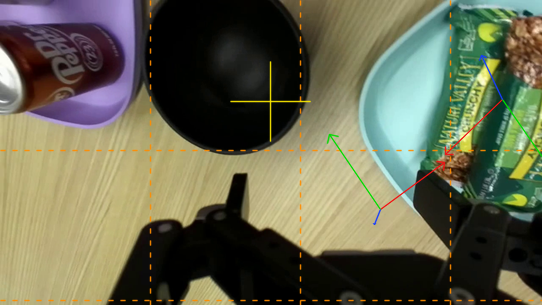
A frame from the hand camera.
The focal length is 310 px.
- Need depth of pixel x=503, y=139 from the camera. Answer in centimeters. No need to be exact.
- The distance between the lens and pixel x=503, y=139 is 22 cm.
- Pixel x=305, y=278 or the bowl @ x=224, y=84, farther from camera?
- Of pixel x=305, y=278 and the bowl @ x=224, y=84, the one farther from the camera is the bowl @ x=224, y=84.
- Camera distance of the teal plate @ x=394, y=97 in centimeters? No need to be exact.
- The depth of the teal plate @ x=394, y=97 is 25 cm.
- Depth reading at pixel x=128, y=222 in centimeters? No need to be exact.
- Seen from the camera, pixel x=128, y=222 lies at a depth of 37 cm.
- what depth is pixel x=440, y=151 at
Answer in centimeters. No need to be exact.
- Seen from the camera, pixel x=440, y=151 lies at a depth of 25 cm.
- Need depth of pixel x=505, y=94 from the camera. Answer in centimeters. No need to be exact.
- Along the camera's viewing axis, pixel x=505, y=94 is 21 cm out.
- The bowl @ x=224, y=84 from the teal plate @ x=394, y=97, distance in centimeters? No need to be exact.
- The bowl @ x=224, y=84 and the teal plate @ x=394, y=97 sit about 14 cm from each other.
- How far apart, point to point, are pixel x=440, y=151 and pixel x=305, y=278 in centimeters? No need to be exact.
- A string stretched from pixel x=440, y=151 to pixel x=305, y=278 would measure 21 cm.
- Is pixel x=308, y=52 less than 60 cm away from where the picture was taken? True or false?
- True
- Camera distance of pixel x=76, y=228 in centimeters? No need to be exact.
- The photo places pixel x=76, y=228 at a depth of 40 cm.
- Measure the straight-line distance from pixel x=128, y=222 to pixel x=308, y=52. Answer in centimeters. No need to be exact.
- The direct distance between pixel x=128, y=222 and pixel x=308, y=52 works out to 29 cm.
